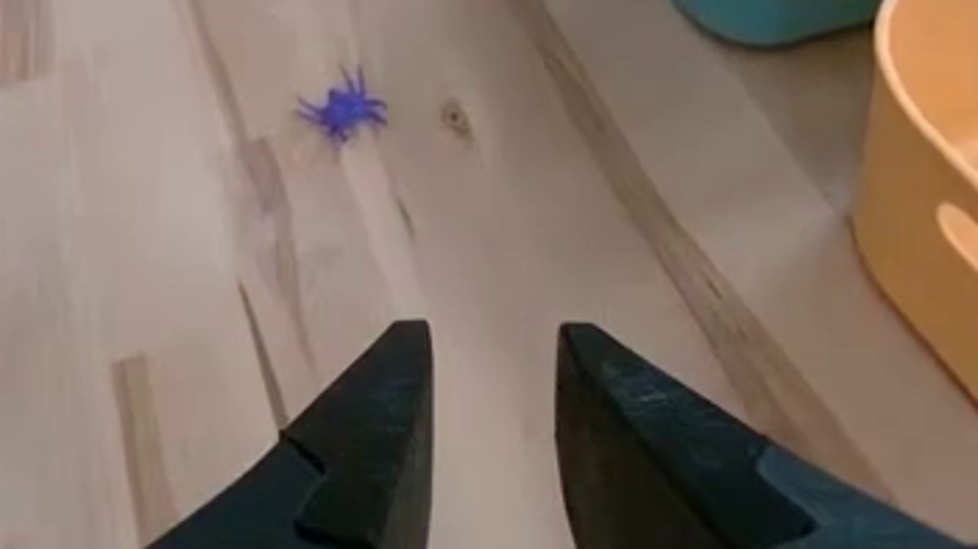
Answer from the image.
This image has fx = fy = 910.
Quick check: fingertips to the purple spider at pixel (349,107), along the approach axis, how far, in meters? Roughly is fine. 0.21
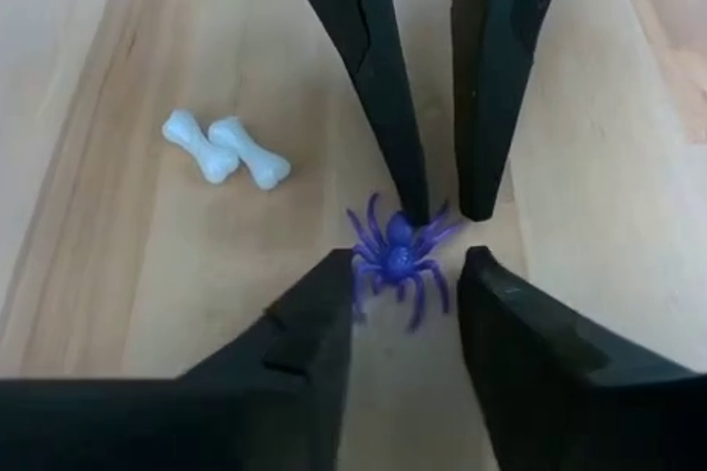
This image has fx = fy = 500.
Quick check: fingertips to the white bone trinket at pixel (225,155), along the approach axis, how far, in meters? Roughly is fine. 0.02
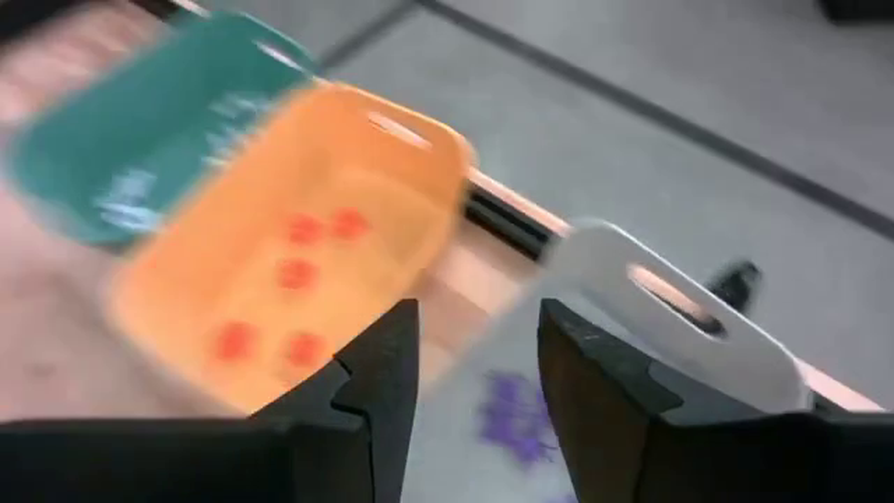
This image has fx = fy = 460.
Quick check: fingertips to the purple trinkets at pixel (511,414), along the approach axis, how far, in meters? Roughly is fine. 0.13
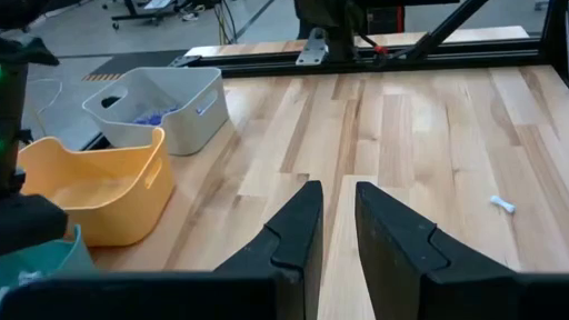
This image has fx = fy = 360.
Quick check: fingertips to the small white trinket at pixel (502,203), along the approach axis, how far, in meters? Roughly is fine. 0.24
